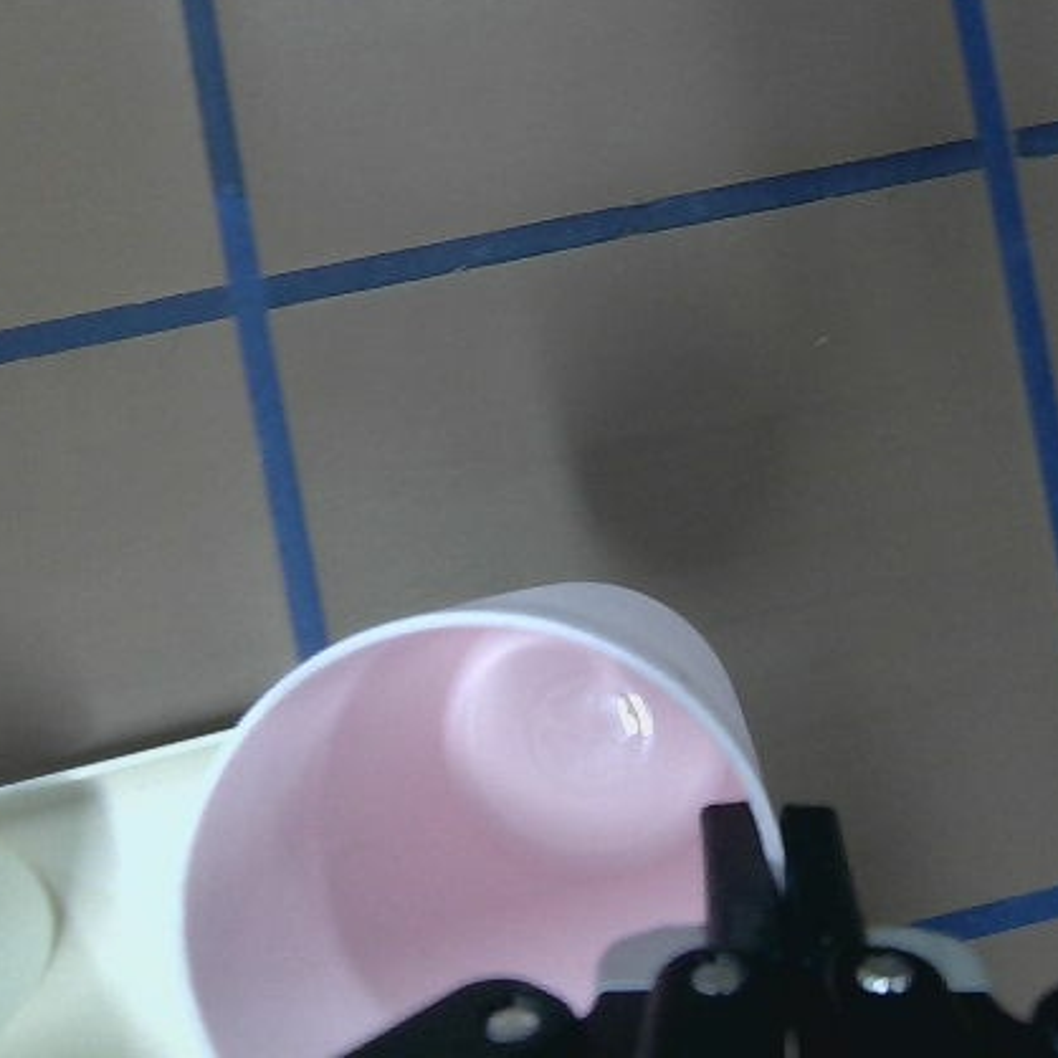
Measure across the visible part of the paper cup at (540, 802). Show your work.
Real size ≈ 7.8 cm
Edge pixels: (186, 891), (754, 749)
Apparent size = √((754 − 186)² + (891 − 749)²) = 585 px
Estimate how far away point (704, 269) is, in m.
0.373
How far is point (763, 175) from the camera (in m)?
0.375
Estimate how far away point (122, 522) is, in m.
0.361
